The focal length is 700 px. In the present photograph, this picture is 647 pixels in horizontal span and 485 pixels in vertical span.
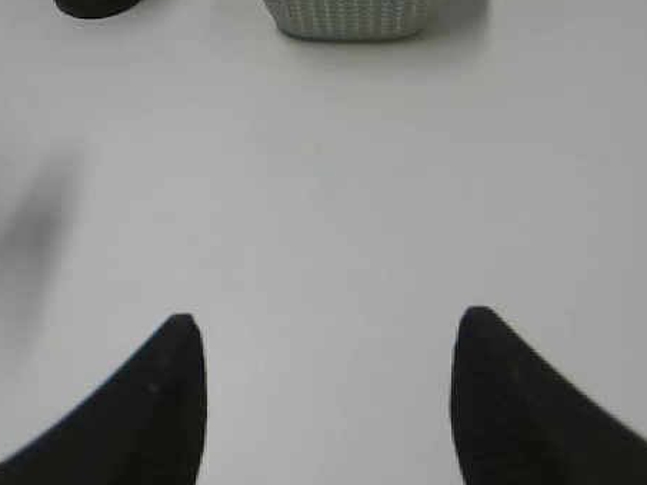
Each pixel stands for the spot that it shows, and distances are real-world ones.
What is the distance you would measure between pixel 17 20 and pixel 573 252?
0.45 metres

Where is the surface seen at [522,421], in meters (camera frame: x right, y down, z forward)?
(0.024, 0.022, 0.087)

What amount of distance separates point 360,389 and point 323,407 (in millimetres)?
21

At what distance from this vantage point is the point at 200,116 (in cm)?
48.2

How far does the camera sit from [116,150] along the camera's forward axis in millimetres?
469

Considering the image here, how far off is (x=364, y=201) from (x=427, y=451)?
15.6 cm

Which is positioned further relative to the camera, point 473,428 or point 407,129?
point 407,129

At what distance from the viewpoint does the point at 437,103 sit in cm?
47.5

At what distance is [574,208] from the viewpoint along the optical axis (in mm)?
417

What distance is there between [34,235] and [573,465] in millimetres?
411

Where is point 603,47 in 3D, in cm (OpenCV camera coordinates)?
(20.0, -13.9, 49.5)

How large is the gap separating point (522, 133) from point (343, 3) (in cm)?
15.2

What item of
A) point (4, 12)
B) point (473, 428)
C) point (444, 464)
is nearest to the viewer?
point (473, 428)

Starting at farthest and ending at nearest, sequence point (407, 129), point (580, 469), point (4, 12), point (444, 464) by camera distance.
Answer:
point (4, 12)
point (407, 129)
point (444, 464)
point (580, 469)

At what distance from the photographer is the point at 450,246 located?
40.7 cm

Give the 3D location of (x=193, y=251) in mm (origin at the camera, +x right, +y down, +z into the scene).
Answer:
(-77, 5, 418)

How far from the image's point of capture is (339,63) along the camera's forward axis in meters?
0.50

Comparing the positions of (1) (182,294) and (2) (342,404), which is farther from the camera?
(1) (182,294)

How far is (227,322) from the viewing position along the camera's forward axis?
38.8 cm

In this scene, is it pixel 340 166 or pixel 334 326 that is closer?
pixel 334 326

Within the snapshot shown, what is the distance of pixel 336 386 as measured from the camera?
36.3 centimetres

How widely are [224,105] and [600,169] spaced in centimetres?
25.2

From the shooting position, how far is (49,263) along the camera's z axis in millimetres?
420
